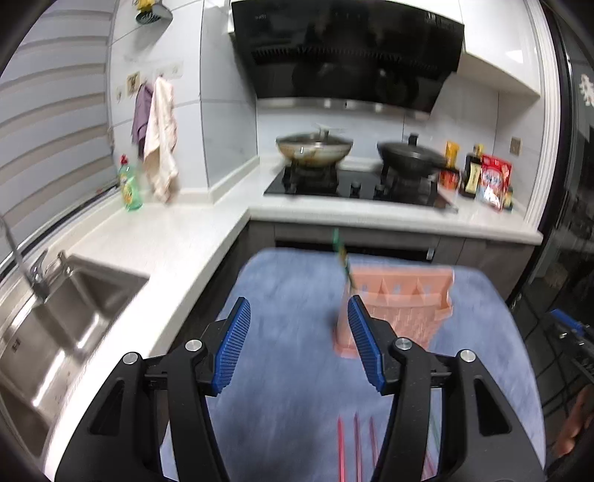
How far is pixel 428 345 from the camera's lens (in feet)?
1.14

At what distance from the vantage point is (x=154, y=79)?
51.4 cm

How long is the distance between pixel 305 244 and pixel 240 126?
605 millimetres

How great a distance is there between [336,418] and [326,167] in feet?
2.89

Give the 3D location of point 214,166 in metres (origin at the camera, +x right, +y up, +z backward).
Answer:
(-0.290, 0.259, -0.732)

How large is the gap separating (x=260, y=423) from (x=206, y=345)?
279mm

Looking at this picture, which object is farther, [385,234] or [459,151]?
[459,151]

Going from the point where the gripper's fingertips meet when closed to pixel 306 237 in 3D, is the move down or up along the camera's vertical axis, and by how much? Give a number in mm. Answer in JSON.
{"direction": "up", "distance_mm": 46}

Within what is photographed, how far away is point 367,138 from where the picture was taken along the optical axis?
1.08m

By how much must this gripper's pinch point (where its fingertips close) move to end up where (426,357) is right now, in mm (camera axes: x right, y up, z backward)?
(46, -7, 66)

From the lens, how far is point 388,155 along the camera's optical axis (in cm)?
82.2

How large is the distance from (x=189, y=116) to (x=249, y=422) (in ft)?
2.59

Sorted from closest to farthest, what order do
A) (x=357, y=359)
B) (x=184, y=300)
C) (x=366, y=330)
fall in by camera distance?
1. (x=366, y=330)
2. (x=357, y=359)
3. (x=184, y=300)

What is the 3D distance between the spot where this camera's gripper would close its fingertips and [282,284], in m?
0.38

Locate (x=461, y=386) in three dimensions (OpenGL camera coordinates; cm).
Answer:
(5.3, -4.7, -4.8)

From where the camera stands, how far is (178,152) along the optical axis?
2.143 ft

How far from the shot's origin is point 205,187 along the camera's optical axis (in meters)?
0.71

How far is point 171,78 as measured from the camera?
51.6 centimetres

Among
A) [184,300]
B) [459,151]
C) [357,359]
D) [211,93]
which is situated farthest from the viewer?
[459,151]

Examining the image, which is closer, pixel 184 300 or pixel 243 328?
pixel 243 328

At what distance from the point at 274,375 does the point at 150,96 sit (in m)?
0.86

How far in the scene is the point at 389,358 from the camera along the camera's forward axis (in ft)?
0.23

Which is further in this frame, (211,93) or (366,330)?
(211,93)

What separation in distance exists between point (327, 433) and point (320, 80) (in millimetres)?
1181

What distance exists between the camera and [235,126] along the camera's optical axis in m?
0.86

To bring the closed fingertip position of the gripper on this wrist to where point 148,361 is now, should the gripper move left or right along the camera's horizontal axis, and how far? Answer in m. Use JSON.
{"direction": "left", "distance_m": 0.059}

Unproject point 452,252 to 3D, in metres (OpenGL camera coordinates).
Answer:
(0.590, -0.045, -0.725)
